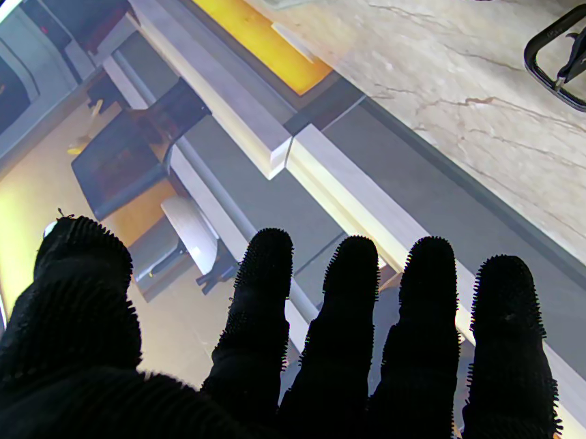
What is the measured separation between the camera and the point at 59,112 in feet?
2.493

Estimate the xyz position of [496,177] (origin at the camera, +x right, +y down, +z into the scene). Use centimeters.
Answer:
(21.3, -4.4, 37.8)

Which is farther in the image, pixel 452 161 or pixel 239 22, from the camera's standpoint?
pixel 239 22

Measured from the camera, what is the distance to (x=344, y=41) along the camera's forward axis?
1.440ft

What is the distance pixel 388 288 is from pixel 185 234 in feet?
0.962

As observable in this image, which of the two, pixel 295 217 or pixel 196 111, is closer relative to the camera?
pixel 295 217

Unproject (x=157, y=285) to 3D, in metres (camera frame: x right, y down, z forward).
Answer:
(-0.185, 0.091, 0.520)

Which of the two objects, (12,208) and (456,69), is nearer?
(456,69)

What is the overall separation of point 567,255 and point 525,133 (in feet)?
0.577

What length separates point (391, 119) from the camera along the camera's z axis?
19.75 inches

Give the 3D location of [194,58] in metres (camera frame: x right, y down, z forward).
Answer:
(-0.173, -0.282, 0.677)

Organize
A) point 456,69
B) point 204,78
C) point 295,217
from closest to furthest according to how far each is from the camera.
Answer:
point 456,69, point 295,217, point 204,78

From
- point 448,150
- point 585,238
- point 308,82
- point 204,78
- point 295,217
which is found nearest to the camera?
point 585,238

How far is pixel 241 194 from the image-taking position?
1.746ft

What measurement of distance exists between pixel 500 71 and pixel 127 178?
1.814 feet

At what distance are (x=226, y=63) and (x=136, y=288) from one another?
1.286 ft

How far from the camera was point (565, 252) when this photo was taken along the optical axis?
1.211ft

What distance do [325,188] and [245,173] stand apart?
12.5 centimetres

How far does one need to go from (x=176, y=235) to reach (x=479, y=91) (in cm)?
42.2

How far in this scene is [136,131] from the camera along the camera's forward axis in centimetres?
65.7

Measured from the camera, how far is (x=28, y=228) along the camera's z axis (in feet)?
2.190

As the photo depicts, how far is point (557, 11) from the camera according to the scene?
0.173 metres

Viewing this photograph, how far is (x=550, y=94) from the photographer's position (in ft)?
0.719
